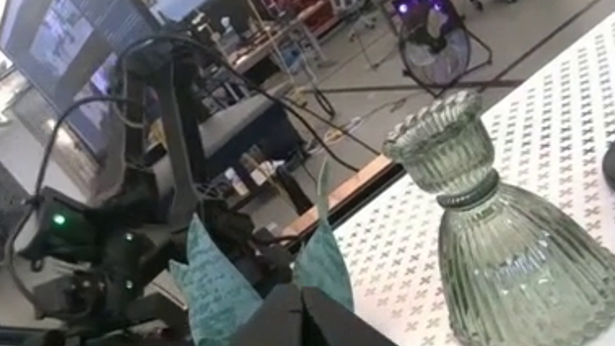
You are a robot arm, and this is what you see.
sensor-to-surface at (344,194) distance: 851 mm
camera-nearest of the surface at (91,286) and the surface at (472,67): the surface at (91,286)
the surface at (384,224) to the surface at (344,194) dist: 491 mm
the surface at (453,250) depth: 216 mm
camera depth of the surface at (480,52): 3715 mm
